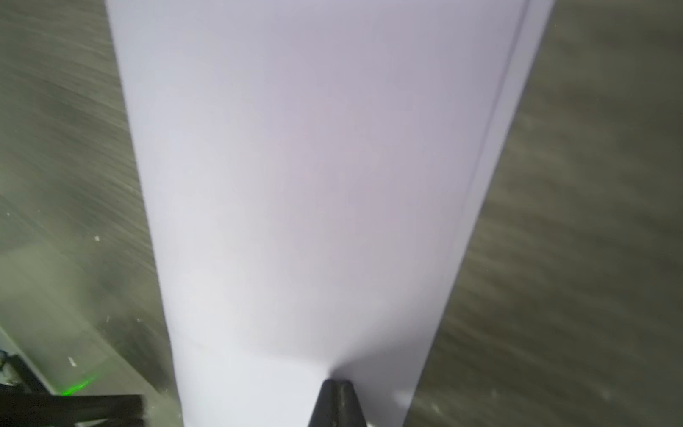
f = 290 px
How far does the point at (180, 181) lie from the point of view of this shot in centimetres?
Roughly 9.8 cm
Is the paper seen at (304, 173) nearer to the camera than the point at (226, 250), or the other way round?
The paper seen at (304, 173)
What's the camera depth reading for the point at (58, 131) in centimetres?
Roughly 14.2 cm
